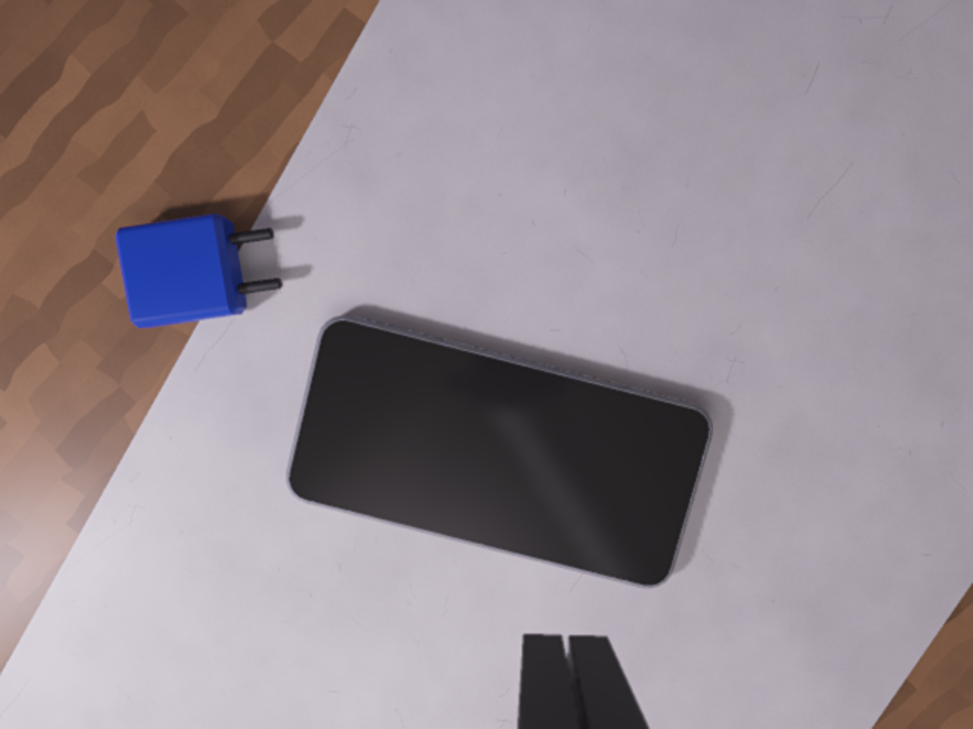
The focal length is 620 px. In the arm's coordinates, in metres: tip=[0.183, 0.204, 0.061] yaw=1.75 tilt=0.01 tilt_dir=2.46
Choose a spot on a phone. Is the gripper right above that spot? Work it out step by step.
Phone: pixel (497, 451)
Where the gripper would land: (519, 450)
Gap right in the picture ≈ -0.008 m
Gap up in the picture ≈ -0.001 m
Picture right, in the arm's axes = (cos(yaw), sin(yaw)) = (cos(1.75), sin(1.75)) = (-0.178, 0.984)
Picture up, in the arm's axes = (-sin(yaw), cos(yaw)) = (-0.984, -0.178)
Move = gap right × picture right + gap up × picture up = -0.008 × (-0.178, 0.984) + (-0.001) × (-0.984, -0.178) = (0.002, -0.008) m
Goal = tip + move = (0.183, 0.204) + (0.002, -0.008) = (0.185, 0.196) m
Distance to move = √(0.002² + (-0.008)²) = 0.008 m
Lined up (within 0.02 m)? 0.008 < 0.02, so yes
